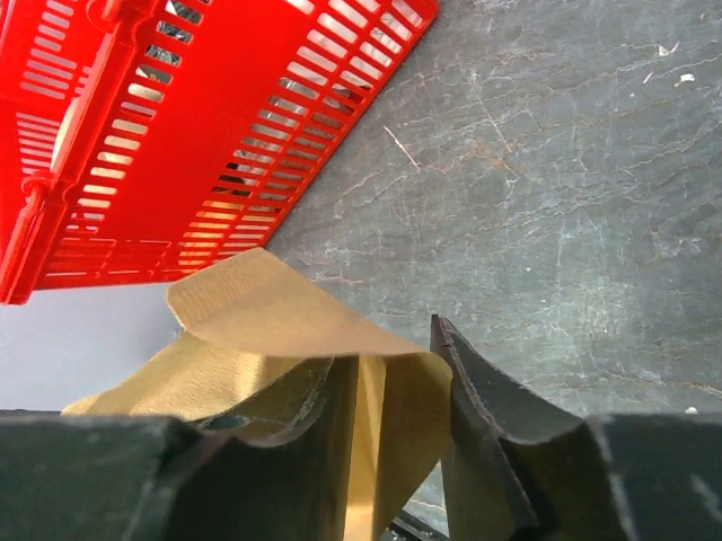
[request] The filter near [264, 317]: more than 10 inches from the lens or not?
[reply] No.
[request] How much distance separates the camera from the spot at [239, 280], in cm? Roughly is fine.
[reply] I'd estimate 16 centimeters.
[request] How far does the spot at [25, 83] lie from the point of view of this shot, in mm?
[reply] Approximately 580 millimeters.
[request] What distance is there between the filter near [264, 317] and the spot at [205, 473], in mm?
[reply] I get 107 millimeters.
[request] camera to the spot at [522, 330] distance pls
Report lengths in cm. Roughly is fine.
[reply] Maybe 35 centimeters.
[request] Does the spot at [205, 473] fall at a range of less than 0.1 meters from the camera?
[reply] Yes.
